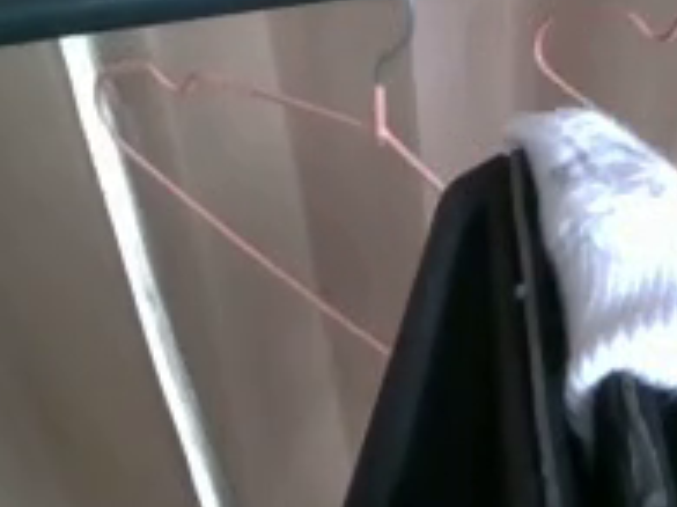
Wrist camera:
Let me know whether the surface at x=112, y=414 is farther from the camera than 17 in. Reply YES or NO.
YES

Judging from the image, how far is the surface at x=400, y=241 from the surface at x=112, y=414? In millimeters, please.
274

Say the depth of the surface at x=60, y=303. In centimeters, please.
83.7

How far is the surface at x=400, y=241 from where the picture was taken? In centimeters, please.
84.3

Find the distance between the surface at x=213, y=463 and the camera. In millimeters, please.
982

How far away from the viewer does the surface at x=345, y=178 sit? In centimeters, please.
81.9

